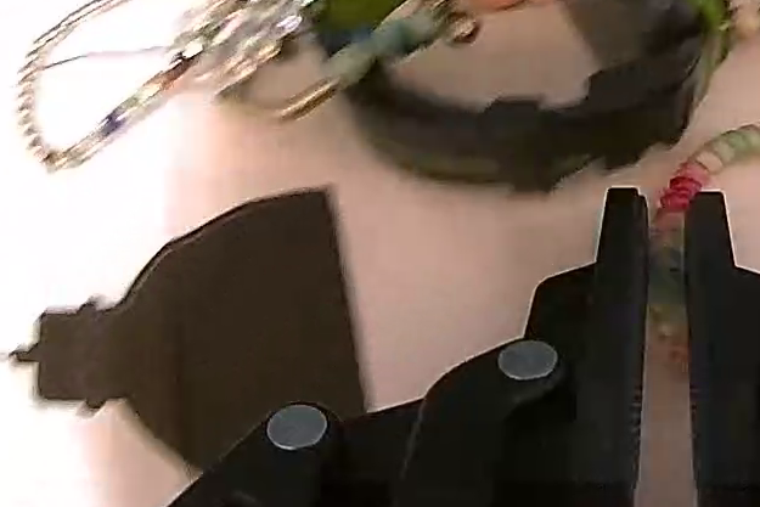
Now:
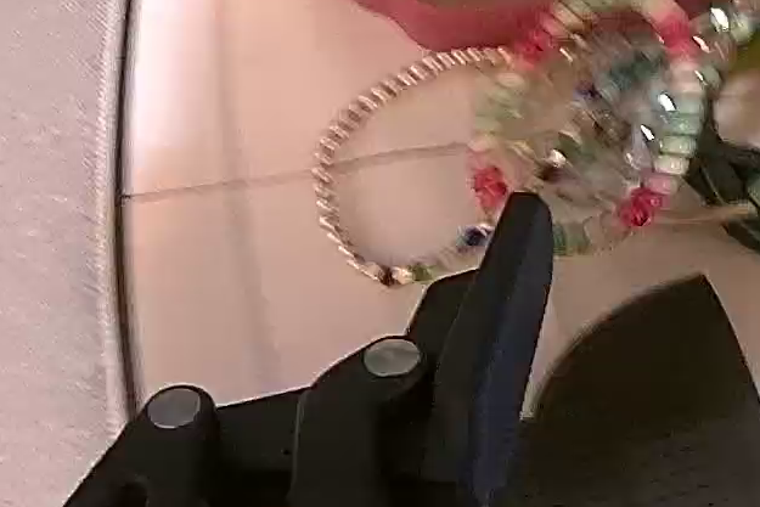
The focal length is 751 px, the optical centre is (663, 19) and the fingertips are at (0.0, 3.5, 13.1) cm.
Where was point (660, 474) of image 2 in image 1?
[227, 383]
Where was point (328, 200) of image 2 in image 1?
[29, 93]
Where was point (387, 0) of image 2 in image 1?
out of view
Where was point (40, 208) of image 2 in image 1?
out of view
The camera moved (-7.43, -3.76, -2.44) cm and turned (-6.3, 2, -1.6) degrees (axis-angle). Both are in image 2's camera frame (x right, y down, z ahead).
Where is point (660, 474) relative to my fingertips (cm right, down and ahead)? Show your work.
Match in image 1: (227, 383)
Lens distortion: too large to triangulate
Depth ≈ 12.2 cm
Right of the camera ≈ 0.0 cm
Down from the camera ≈ 8.5 cm
From the fingertips = (right, down, depth) - fingertips = (0.0, 8.5, 12.2) - (0.0, 3.5, 13.1) = (0.0, 5.0, -0.9) cm
If I closed now, would that point be between the fingertips? no
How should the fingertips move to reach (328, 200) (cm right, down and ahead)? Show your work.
Match in image 1: (29, 93)
Lens distortion: too large to triangulate
Depth ≈ 13.9 cm
Right of the camera ≈ -6.8 cm
Down from the camera ≈ 3.7 cm
From the fingertips = (right, down, depth) - fingertips = (-6.8, 3.7, 13.9) - (0.0, 3.5, 13.1) = (-6.8, 0.2, 0.8) cm
If I closed now, would that point be between the fingertips? no
